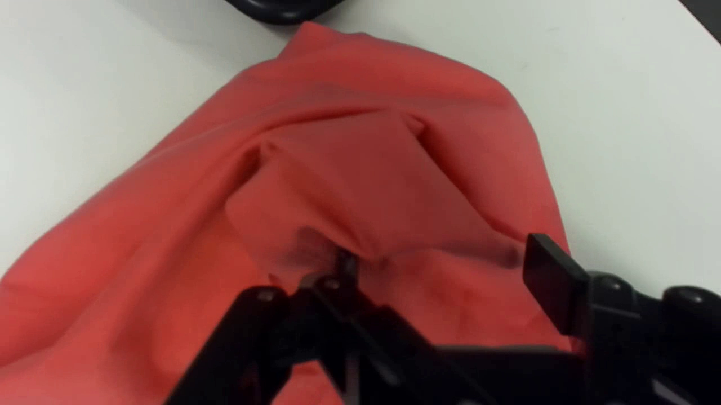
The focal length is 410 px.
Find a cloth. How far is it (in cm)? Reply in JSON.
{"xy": [359, 149], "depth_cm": 14.5}
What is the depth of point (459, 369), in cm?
7.8
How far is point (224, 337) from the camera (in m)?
0.097
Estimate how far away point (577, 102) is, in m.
0.292
